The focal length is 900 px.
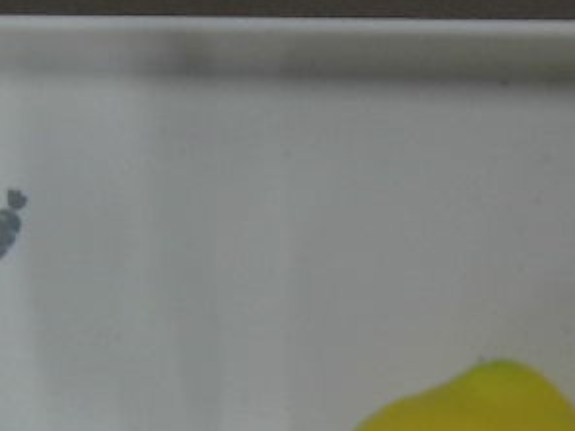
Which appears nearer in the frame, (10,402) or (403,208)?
(403,208)

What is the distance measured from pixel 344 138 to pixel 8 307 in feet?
0.292

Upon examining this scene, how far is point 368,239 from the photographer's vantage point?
0.594 feet

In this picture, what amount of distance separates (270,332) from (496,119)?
6.4 centimetres

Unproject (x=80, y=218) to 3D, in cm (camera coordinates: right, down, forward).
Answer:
(-4.5, 0.1, 20.4)

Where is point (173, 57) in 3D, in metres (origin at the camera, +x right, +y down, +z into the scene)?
(-0.023, -0.033, 0.192)

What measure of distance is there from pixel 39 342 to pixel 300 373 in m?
0.063

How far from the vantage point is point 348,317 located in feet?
0.602

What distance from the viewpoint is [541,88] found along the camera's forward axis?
0.167 meters

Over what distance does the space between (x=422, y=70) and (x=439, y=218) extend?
0.095ft

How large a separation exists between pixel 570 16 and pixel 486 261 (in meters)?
0.049

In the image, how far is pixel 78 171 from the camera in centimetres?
20.4

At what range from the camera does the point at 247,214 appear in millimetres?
190

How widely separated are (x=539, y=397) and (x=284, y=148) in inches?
2.82

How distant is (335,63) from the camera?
0.181m

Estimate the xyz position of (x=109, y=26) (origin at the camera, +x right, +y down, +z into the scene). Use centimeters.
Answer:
(-3.7, -3.9, 19.2)

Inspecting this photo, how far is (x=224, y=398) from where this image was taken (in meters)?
0.194

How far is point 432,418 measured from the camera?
14.4cm

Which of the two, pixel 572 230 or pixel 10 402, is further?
pixel 10 402

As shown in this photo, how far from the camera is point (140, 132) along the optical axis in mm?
198

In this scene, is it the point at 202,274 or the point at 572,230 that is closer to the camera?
the point at 572,230
